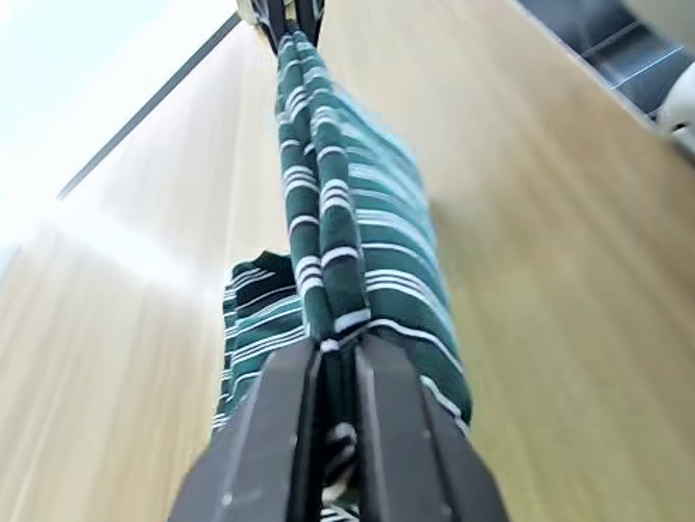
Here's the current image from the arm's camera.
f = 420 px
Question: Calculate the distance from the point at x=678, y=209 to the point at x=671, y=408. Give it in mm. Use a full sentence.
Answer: As the crow flies, the point at x=678, y=209 to the point at x=671, y=408 is 87 millimetres.

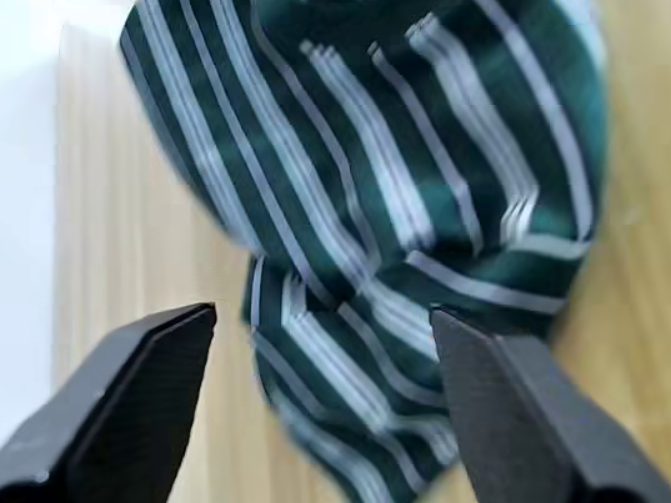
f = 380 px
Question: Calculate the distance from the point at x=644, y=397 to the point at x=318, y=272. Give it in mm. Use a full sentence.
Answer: As the crow flies, the point at x=644, y=397 to the point at x=318, y=272 is 132 millimetres.

